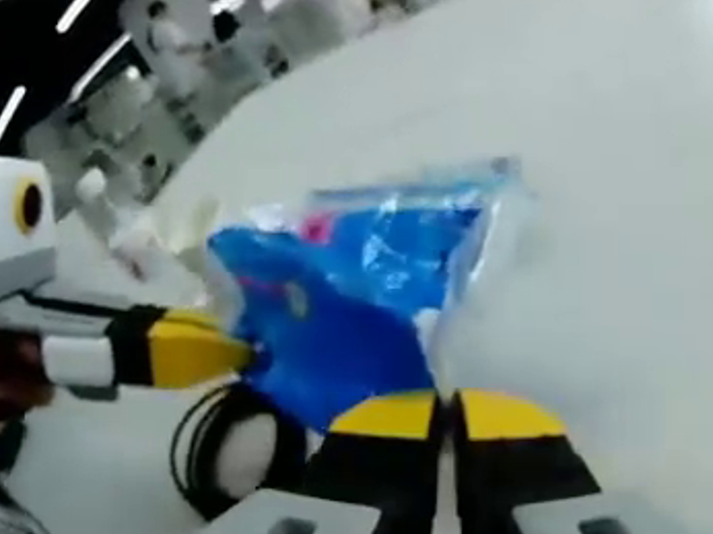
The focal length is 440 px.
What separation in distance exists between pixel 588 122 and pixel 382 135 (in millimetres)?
250

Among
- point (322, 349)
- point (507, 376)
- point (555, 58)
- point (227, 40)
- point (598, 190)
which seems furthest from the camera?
point (227, 40)

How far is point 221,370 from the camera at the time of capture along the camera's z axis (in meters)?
0.19

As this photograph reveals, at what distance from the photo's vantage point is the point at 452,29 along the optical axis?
686 mm

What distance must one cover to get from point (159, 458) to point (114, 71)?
19.270ft

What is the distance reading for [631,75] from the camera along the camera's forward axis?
1.053 ft

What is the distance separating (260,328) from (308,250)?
0.151 feet

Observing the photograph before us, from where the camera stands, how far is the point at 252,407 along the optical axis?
29.2 centimetres

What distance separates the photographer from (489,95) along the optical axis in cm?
43.2

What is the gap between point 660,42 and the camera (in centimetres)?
33.1

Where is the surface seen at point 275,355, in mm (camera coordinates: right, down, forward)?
(-36, 39, 186)

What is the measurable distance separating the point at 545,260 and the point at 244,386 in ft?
0.74

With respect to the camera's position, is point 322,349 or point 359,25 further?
point 359,25

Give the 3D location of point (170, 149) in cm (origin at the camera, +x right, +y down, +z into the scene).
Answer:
(-193.4, -109.6, 404.1)

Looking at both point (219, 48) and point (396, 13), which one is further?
point (219, 48)

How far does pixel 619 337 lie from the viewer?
0.620 feet

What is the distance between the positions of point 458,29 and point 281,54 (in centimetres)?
246.4

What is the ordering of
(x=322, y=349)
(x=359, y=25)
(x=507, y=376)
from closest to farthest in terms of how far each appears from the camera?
(x=322, y=349), (x=507, y=376), (x=359, y=25)

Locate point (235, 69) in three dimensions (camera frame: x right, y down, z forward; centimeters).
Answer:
(-96.2, -143.0, 296.4)

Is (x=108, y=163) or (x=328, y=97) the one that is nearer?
(x=328, y=97)

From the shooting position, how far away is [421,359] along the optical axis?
12.6 centimetres

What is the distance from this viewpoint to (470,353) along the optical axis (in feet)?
0.77

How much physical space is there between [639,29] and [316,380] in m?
0.50
